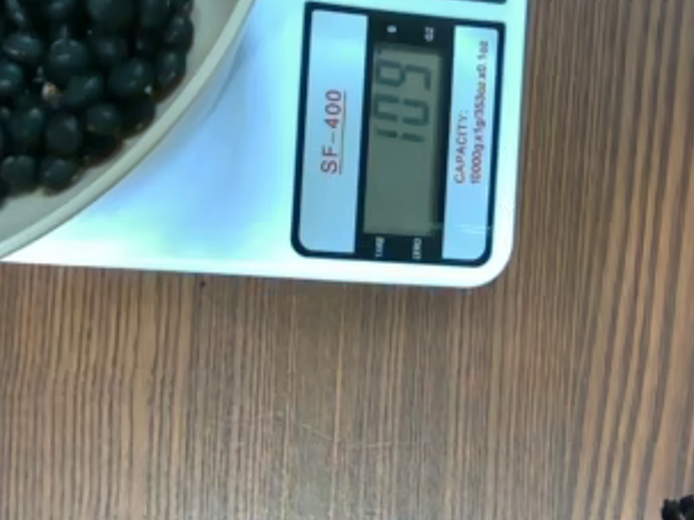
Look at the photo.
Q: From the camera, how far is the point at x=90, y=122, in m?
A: 0.170
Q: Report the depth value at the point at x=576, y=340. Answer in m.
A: 0.224
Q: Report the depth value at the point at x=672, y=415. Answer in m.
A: 0.225
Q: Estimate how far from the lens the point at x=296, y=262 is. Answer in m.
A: 0.200
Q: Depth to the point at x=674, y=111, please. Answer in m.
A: 0.223
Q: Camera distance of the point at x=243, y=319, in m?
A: 0.220
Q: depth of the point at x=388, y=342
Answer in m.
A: 0.222
